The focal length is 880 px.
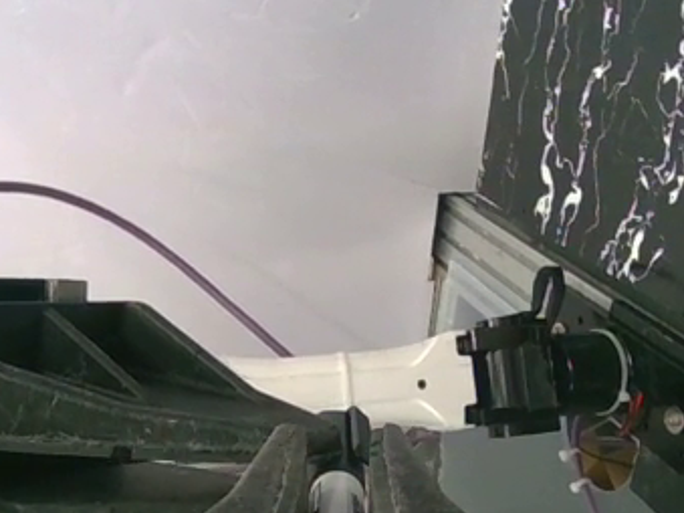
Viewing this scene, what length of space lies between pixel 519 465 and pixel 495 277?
0.179 m

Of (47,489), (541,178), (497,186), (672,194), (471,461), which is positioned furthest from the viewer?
(471,461)

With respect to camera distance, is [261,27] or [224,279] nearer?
[261,27]

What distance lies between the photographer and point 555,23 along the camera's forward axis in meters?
0.739

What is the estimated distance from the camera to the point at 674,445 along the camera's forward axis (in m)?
0.599

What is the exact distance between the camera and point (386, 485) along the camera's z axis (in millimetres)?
108

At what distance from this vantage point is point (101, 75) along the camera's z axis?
776 millimetres

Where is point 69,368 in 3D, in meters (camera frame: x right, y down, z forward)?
(-0.061, 0.025, 0.195)

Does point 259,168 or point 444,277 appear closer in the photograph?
point 259,168

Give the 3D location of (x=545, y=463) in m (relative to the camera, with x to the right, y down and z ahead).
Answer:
(0.179, 0.182, 0.755)

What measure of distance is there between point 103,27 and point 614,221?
1.485 ft

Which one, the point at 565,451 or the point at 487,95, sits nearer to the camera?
the point at 565,451

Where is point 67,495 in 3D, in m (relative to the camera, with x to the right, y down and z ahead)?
(-0.054, 0.047, 0.169)

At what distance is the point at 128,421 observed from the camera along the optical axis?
0.162m

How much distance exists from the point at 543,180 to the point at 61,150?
1.391 feet

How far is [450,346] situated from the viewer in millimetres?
580

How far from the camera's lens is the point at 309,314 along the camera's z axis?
92.4 cm

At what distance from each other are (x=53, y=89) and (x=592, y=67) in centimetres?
45.0

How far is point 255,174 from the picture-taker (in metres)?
0.852

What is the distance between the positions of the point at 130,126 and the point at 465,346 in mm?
390

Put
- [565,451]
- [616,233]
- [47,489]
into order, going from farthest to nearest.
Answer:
1. [565,451]
2. [616,233]
3. [47,489]

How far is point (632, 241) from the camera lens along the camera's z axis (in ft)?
2.122

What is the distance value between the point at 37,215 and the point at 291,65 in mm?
269
